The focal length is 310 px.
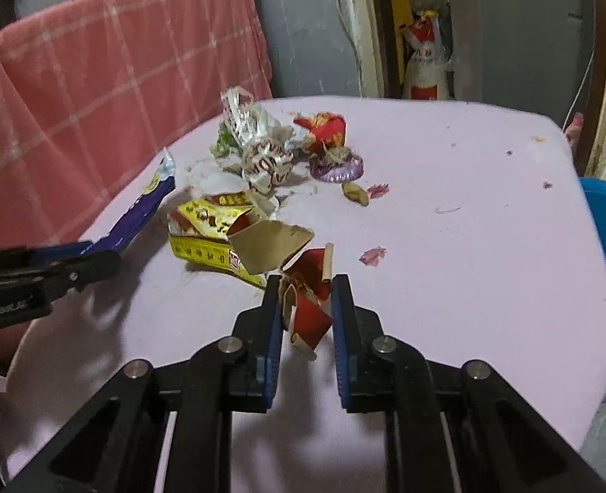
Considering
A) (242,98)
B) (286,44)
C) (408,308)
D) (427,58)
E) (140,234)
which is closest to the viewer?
(408,308)

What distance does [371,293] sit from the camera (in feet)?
0.486

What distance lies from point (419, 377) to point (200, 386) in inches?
2.06

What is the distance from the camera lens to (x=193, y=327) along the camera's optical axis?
15.8 cm

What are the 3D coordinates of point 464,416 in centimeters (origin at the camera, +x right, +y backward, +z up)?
(3.9, -6.0, -4.4)

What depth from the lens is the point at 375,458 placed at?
0.326 ft

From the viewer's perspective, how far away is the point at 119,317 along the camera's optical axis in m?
0.177

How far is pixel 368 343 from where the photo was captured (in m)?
0.084

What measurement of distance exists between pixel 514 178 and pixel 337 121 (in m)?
0.154

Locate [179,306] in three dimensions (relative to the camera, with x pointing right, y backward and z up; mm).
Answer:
(-73, -170, -37)

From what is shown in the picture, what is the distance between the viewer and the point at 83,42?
0.751ft

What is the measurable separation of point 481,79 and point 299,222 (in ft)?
3.461

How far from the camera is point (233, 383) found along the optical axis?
0.238ft

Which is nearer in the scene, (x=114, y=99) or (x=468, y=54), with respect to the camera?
(x=114, y=99)

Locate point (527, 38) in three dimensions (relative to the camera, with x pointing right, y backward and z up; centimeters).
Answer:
(76.3, -64.0, 66.4)

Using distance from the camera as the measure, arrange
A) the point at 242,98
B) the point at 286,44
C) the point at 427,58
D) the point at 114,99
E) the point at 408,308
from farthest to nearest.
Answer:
the point at 427,58 → the point at 286,44 → the point at 114,99 → the point at 242,98 → the point at 408,308

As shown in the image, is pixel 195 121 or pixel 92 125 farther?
pixel 195 121

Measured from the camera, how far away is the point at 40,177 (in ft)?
0.754

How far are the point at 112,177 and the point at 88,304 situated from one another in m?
0.210

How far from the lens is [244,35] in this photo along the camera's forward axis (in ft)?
1.693

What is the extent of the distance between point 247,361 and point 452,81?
67.42 inches

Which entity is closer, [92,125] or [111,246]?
[111,246]

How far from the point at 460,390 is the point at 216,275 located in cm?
14.7
